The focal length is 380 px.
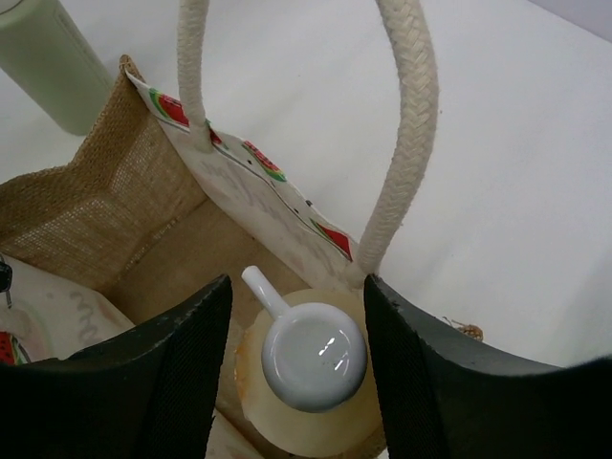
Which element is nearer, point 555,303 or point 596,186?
point 555,303

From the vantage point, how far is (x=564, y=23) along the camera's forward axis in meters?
0.409

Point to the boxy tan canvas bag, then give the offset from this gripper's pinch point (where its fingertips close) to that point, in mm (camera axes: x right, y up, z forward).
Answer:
[144, 191], offset (-97, 46, 85)

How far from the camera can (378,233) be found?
0.400 feet

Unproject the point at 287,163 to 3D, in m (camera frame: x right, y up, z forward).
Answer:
(-0.017, 0.064, 0.347)

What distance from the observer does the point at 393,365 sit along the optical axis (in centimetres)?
10.4

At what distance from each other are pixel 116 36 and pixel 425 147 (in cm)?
45.2

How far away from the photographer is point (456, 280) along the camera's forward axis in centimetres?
30.1

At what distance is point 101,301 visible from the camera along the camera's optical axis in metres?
0.254

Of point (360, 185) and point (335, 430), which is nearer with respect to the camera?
point (335, 430)

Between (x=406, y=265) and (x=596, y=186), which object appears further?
(x=596, y=186)

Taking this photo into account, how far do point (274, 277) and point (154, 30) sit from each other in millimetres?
327

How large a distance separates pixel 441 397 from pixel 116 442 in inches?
2.26

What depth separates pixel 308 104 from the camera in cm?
37.4

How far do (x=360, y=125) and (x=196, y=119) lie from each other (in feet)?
0.722

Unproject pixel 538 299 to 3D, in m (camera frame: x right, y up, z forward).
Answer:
(0.184, -0.053, 0.293)

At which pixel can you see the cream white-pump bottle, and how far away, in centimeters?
(314, 357), 10.4 centimeters

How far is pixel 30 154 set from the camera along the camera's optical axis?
14.10 inches

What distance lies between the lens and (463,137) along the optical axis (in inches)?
13.96
